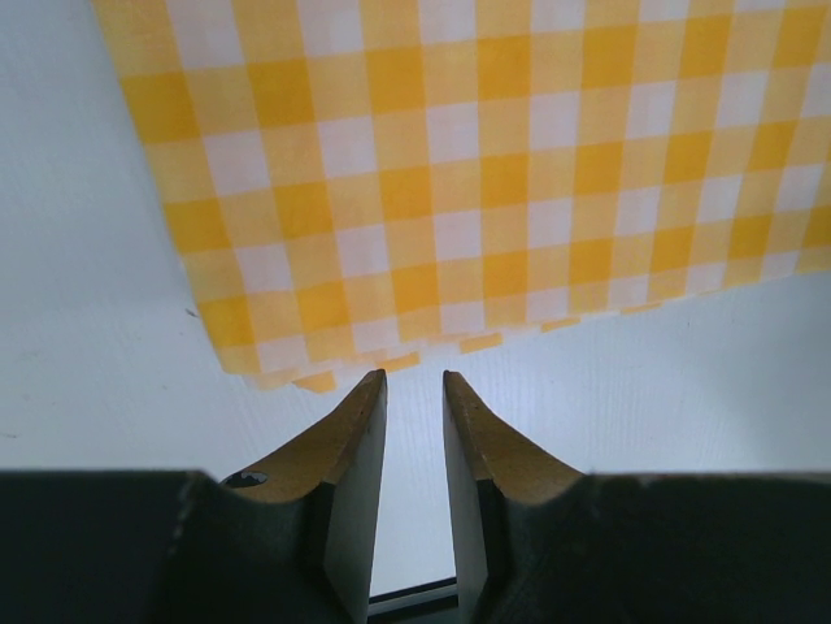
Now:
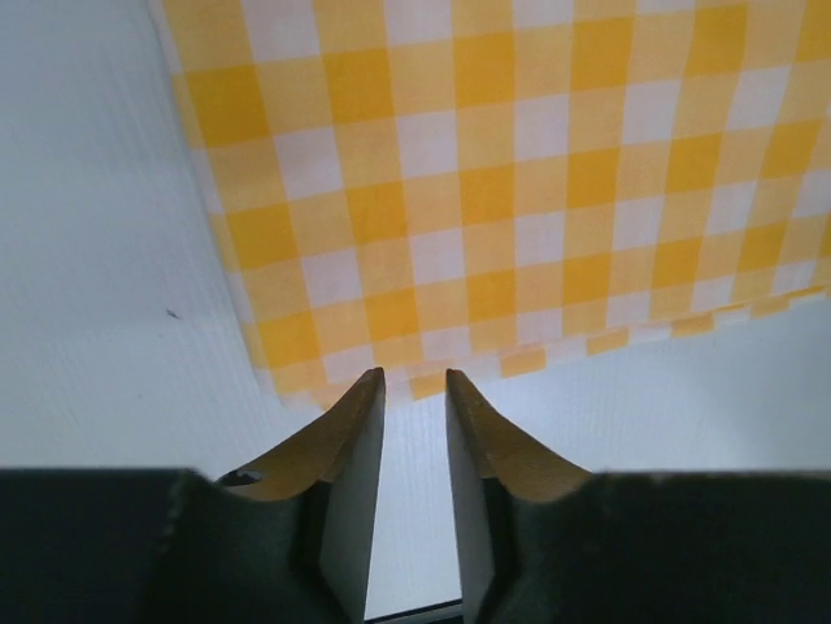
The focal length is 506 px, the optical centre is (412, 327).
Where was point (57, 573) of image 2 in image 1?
on the gripper
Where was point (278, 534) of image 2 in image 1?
on the gripper
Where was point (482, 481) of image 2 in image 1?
on the gripper
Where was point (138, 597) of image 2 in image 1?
on the gripper
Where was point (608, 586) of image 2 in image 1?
on the gripper
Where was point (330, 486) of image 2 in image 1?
on the gripper
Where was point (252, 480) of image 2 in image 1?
on the gripper
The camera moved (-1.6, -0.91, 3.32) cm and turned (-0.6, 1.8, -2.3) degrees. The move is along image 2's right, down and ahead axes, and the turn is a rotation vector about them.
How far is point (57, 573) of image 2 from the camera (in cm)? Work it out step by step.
Match in image 1: it moves with the camera, so can't triangulate
Depth by eye ≈ 2.9 cm
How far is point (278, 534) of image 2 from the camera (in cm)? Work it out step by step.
Match in image 1: it moves with the camera, so can't triangulate
Depth by eye ≈ 4.6 cm
